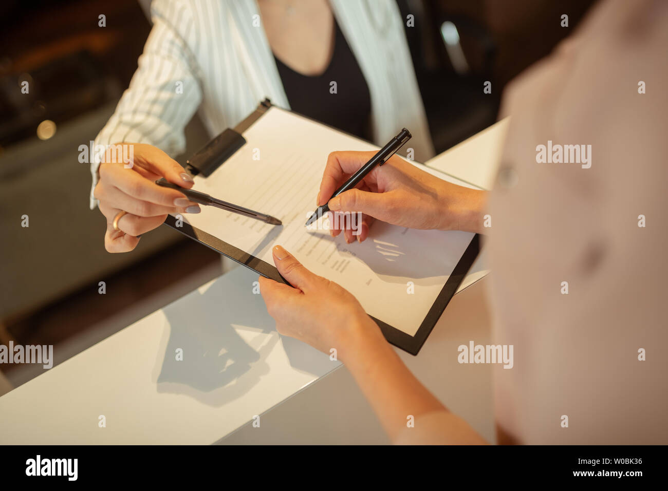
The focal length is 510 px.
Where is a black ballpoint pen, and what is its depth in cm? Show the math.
Location: (218, 203)
Opposite edges: (155, 182), (281, 224)
Apparent size = √((281 - 155)² + (224 - 182)²) = 133 px
Actual size ≈ 13.3 cm
Depth = focal length · actual size / apparent size = 510 · 13.3 / 133 = 51.0 cm
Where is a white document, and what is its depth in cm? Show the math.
Location: (291, 199)
Opposite edges: (229, 159), (438, 293)
Apparent size = √((438 - 229)² + (293 - 159)²) = 248 px
Actual size ≈ 25.7 cm
Depth = focal length · actual size / apparent size = 510 · 25.7 / 248 = 52.9 cm
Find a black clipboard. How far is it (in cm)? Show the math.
Location: (274, 272)
Opposite edges: (186, 166), (440, 315)
Apparent size = √((440 - 186)² + (315 - 166)²) = 294 px
Actual size ≈ 29.5 cm
Depth = focal length · actual size / apparent size = 510 · 29.5 / 294 = 51.2 cm
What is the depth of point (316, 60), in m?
0.828
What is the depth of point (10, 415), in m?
0.493
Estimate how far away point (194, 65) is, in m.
0.788
